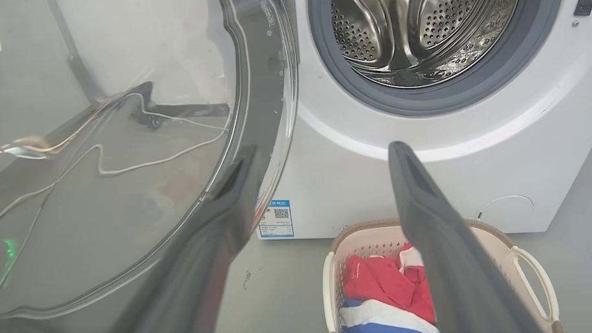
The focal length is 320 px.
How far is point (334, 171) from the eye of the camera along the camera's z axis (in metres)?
0.558

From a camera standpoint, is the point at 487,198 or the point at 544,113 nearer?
the point at 544,113

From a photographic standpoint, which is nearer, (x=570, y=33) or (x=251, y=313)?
(x=570, y=33)

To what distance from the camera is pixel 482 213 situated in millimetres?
594

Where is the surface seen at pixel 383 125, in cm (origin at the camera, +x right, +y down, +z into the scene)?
(14.3, -6.7, 51.0)

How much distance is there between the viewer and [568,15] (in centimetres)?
36.4

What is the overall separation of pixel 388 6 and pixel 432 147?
41.9cm

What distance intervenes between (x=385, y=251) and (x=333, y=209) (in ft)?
0.403

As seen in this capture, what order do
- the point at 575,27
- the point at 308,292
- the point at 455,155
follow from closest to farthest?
1. the point at 575,27
2. the point at 455,155
3. the point at 308,292

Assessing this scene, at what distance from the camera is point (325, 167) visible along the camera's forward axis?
1.820 feet

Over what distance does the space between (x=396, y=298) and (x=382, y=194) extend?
0.584ft

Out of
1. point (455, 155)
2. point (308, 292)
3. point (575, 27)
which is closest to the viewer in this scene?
point (575, 27)

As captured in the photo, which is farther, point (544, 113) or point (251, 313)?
point (251, 313)

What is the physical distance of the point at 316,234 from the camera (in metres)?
0.673

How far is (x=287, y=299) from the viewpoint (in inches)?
24.50

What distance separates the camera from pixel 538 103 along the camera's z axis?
44.8 centimetres

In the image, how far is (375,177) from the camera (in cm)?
55.8

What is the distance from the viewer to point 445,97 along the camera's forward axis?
46.9cm

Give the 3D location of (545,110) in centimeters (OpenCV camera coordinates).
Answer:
(39.0, -8.4, 44.0)

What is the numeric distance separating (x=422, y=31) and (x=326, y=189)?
1.614 ft

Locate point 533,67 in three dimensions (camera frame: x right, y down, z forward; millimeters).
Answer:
(355, -146, 418)

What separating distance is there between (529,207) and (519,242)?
0.107 m
